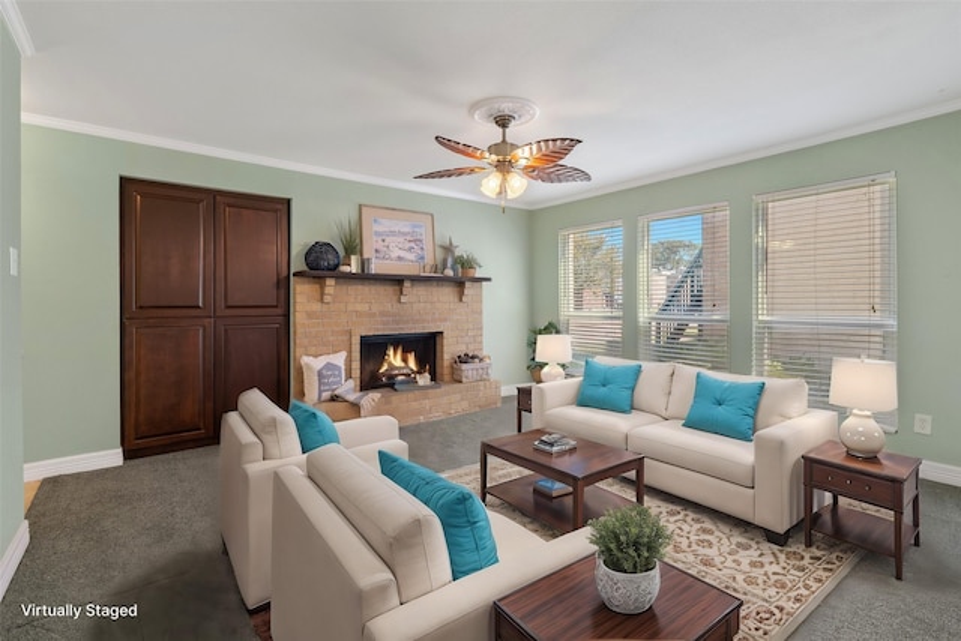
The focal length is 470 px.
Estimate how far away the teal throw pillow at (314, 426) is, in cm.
223.2
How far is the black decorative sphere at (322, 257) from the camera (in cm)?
472.3
